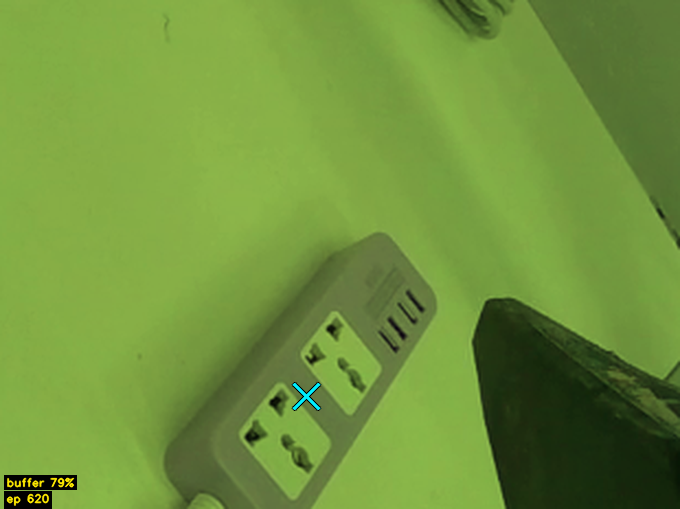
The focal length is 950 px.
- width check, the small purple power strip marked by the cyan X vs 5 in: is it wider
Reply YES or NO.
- NO.
